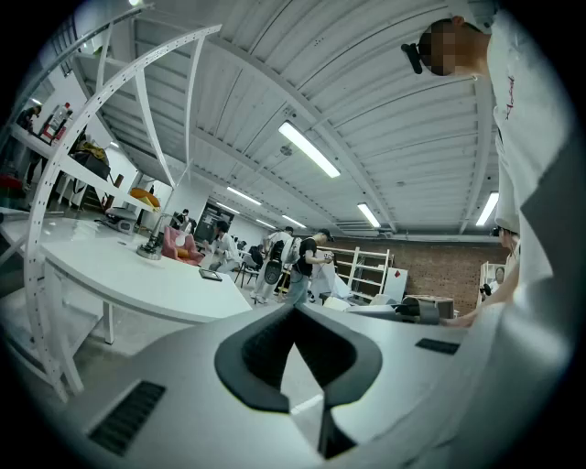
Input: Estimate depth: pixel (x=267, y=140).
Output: 216.5cm.
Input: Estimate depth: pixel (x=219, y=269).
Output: 209.3cm.
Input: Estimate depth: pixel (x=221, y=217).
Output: 496.0cm.
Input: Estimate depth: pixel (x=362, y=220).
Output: 413.1cm.
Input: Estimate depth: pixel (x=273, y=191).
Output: 404.6cm.
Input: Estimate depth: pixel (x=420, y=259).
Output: 305.6cm.
